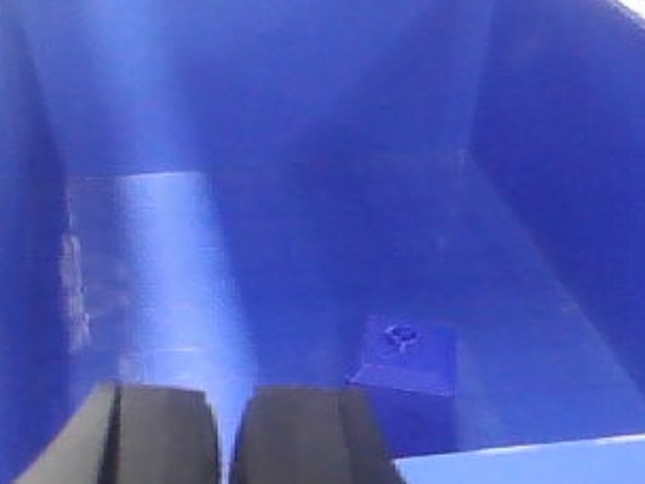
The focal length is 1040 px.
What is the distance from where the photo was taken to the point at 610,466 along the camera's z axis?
0.917 ft

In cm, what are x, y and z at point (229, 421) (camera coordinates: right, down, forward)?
(-4.6, 8.9, 51.5)

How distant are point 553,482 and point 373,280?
0.348 metres

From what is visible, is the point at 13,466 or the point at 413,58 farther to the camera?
the point at 413,58

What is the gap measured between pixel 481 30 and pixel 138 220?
255 millimetres

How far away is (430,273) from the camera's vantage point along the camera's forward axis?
0.626 meters

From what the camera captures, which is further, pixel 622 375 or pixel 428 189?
pixel 428 189

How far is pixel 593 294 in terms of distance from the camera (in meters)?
0.587

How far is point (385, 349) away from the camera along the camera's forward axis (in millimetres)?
446

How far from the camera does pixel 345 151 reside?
721mm

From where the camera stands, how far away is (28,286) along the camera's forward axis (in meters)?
0.519

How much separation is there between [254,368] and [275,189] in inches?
7.12

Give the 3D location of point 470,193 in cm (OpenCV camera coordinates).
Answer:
(9.6, -3.2, 70.4)

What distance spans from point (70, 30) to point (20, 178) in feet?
0.469

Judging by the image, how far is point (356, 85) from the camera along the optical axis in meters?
0.699

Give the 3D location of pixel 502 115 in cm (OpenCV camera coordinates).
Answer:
(11.4, -8.1, 68.8)

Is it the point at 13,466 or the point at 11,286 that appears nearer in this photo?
the point at 13,466

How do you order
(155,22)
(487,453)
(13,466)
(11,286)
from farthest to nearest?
(155,22) → (11,286) → (13,466) → (487,453)

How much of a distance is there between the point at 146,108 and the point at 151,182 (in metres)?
0.051

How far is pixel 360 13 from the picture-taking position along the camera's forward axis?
2.213ft

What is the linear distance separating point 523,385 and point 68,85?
0.329 meters

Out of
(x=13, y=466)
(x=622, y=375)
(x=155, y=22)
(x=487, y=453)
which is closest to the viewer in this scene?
(x=487, y=453)

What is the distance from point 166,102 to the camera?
2.207 feet
